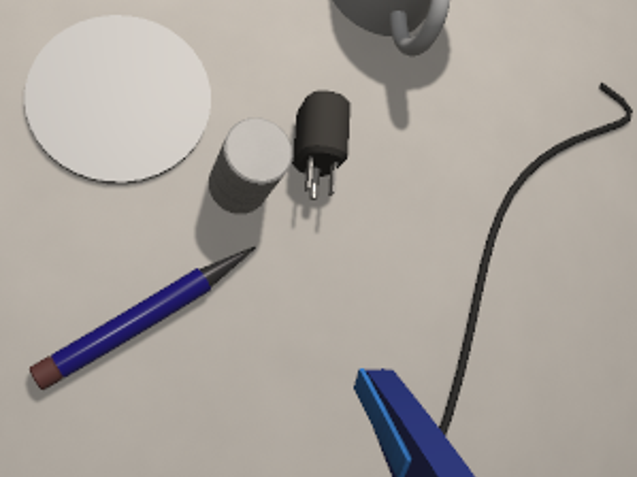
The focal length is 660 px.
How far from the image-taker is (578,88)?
434 millimetres

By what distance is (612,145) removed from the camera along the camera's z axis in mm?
431

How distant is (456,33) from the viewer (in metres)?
0.41

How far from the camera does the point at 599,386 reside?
1.258 feet

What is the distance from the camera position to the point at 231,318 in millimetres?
322
